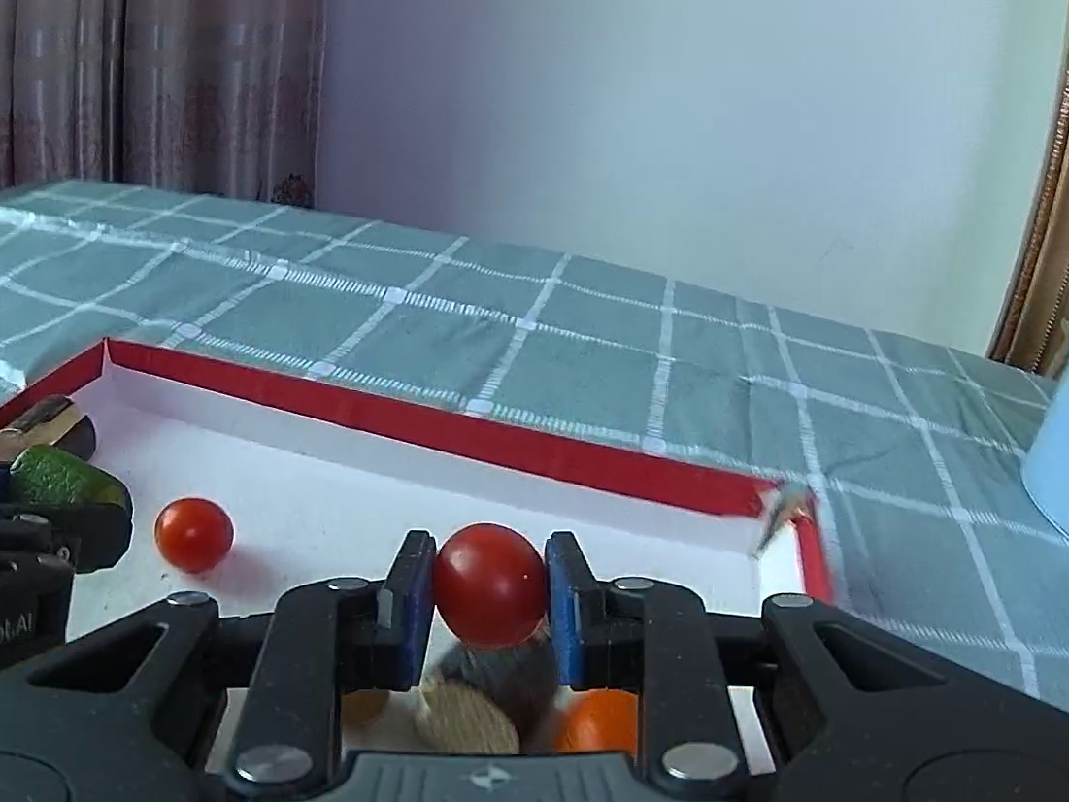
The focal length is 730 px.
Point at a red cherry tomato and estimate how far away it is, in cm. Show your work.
Location: (487, 581)
Endpoints: (490, 523), (490, 648)
Size in the image = 648 - 523 = 125 px
Actual size ≈ 2.4 cm
Depth = focal length × actual size / size in the image = 730 × 2.4 / 125 = 14.0 cm
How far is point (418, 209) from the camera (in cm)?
128.7
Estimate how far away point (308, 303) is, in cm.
46.1
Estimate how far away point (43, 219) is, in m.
0.541
